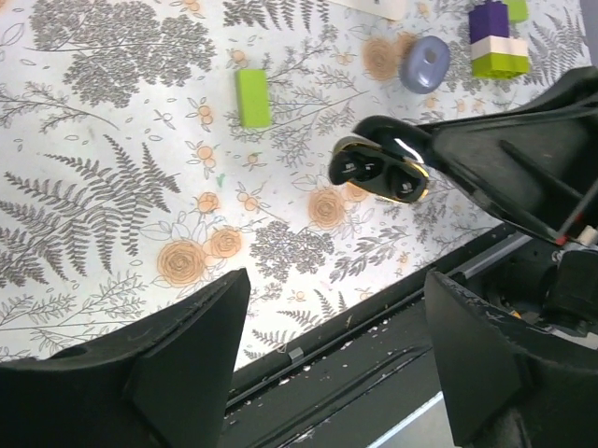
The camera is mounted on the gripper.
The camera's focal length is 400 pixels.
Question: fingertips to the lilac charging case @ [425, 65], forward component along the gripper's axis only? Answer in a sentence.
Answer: Along the tool axis, the lilac charging case @ [425, 65] sits beyond the tool tip by 32.9 centimeters.

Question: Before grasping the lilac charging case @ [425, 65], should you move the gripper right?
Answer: yes

